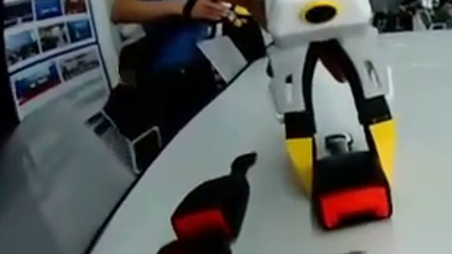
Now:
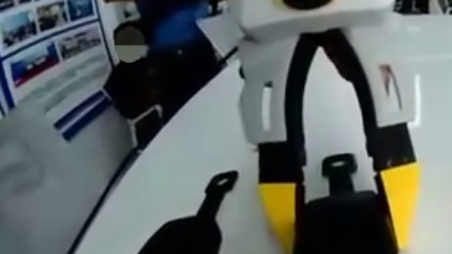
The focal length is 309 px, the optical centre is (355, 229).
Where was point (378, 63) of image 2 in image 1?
[363, 60]
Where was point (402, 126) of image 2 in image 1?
[382, 97]
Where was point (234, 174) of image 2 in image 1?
[254, 154]
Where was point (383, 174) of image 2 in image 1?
[372, 128]
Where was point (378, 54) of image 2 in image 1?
[362, 54]
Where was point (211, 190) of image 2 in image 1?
[236, 165]
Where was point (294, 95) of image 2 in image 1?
[307, 83]
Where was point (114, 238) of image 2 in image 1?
[148, 209]
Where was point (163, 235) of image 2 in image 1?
[204, 186]
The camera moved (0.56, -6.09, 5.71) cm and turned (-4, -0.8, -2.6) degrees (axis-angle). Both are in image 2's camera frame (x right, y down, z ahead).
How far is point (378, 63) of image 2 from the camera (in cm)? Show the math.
Same point in image 1: (363, 60)
Lens distortion: too large to triangulate
Estimated depth ≈ 14.4 cm
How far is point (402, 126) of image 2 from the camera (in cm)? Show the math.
Same point in image 1: (382, 97)
Lens distortion: too large to triangulate
Estimated depth ≈ 15.5 cm
